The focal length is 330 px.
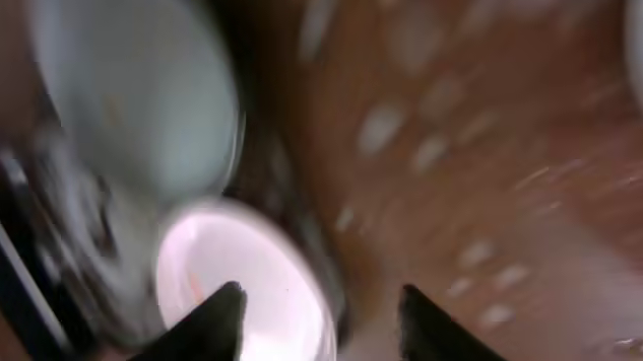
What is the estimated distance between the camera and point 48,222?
1.432 feet

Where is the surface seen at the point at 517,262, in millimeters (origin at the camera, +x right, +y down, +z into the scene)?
(112, 47, 188)

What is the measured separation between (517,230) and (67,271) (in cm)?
54.4

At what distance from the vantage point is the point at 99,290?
0.43 meters

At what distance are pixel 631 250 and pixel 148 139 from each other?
1.109 ft

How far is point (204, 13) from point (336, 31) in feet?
0.32

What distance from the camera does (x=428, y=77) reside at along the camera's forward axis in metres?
0.18

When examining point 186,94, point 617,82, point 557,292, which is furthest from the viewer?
point 186,94

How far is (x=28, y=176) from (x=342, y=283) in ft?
1.45

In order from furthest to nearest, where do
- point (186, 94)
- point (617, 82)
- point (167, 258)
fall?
1. point (167, 258)
2. point (186, 94)
3. point (617, 82)

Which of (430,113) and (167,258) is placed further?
(167,258)

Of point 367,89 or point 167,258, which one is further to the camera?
point 167,258

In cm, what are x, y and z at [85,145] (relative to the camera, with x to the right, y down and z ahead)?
(-22.4, -3.3, 30.8)

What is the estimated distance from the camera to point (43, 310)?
456 millimetres

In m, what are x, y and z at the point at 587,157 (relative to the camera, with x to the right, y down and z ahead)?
(0.129, -0.011, 0.159)

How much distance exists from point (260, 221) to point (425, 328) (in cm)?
19.7

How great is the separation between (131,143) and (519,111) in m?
0.31

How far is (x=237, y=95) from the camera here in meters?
0.23

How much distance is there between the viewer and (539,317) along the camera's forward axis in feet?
0.63

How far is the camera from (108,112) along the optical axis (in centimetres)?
29.5

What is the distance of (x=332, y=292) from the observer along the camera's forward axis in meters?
0.25

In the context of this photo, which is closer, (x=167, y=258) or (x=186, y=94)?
(x=186, y=94)

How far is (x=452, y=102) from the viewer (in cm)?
17.9
